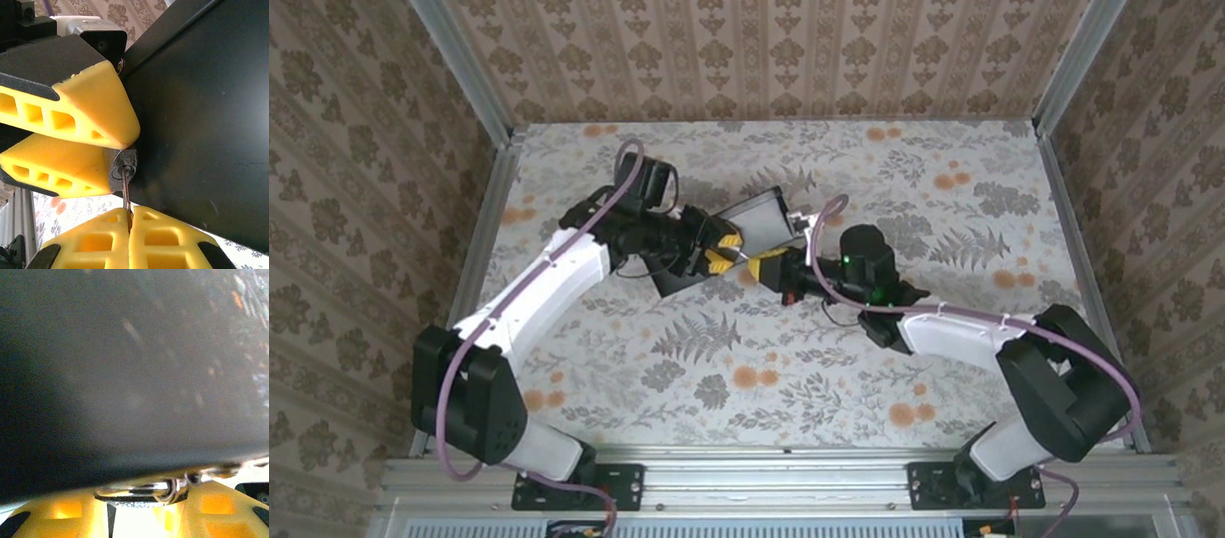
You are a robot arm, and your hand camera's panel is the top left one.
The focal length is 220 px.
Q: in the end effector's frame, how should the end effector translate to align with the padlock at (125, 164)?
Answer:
Left 0.001 metres, up 0.018 metres
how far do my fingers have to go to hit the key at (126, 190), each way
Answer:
Left 0.001 metres, up 0.007 metres, forward 0.009 metres
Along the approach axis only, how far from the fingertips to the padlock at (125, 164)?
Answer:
About 0.013 metres
